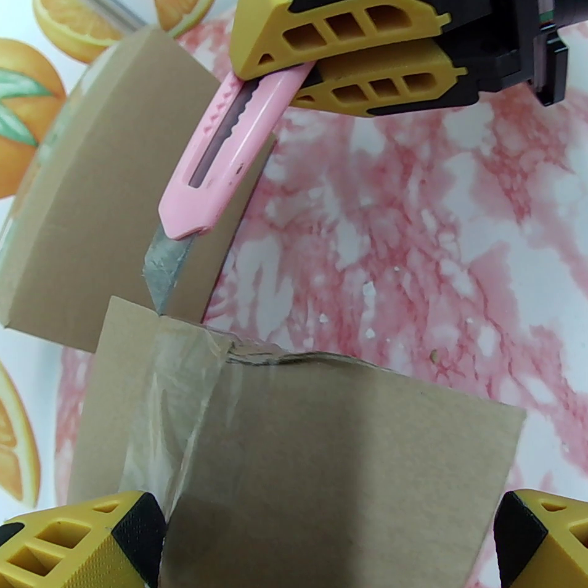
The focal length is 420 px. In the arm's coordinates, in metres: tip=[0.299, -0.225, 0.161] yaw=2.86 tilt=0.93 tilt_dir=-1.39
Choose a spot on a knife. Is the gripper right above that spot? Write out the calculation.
Knife: pixel (220, 164)
Where the gripper would land: (304, 506)
Error right in the picture ≈ -0.017 m
Error up in the picture ≈ 0.091 m
Picture right, in the arm's axes = (cos(yaw), sin(yaw)) = (cos(2.86), sin(2.86)) = (-0.961, 0.278)
Picture up, in the arm's axes = (-sin(yaw), cos(yaw)) = (-0.278, -0.961)
Move = error right * picture right + error up * picture up = -0.017 * (-0.961, 0.278) + 0.091 * (-0.278, -0.961) = (-0.009, -0.092) m
Target = tip + move = (0.299, -0.225) + (-0.009, -0.092) = (0.290, -0.317) m
Distance to move = sqrt((-0.009)^2 + (-0.092)^2) = 0.092 m
Lined up (within 0.02 m)? 0.092 >= 0.02, so no
